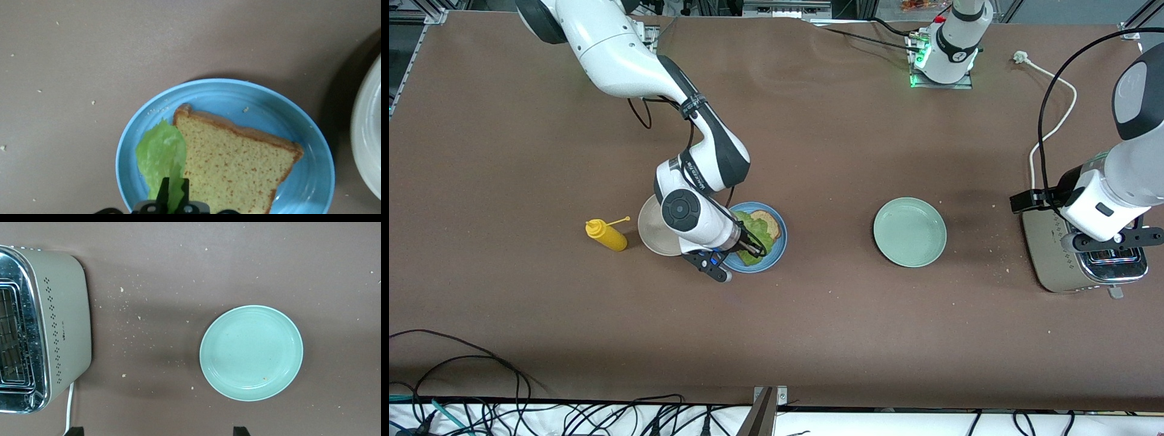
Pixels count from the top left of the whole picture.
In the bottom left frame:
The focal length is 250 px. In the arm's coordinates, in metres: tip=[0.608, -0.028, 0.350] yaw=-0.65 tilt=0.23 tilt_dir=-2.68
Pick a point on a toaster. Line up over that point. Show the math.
Toaster: pixel (27, 327)
Where the gripper would land: (187, 316)
Error right in the image ≈ -0.210 m
Error up in the image ≈ 0.025 m, after correcting for the viewing angle (in raw pixels, the point is below the landing spot)
Image right, in the arm's axes = (cos(yaw), sin(yaw)) = (cos(-0.65), sin(-0.65)) = (0.796, -0.605)
Image up, in the arm's axes = (-sin(yaw), cos(yaw)) = (0.605, 0.796)
Move = error right × image right + error up × image up = -0.210 × (0.796, -0.605) + 0.025 × (0.605, 0.796) = (-0.152, 0.147) m
Target = tip + move = (0.608, -0.028) + (-0.152, 0.147) = (0.456, 0.119) m
Length of the move = √((-0.152)² + 0.147²) = 0.211 m
Lined up to begin with (within 0.02 m)? 0.211 ≥ 0.02, so no
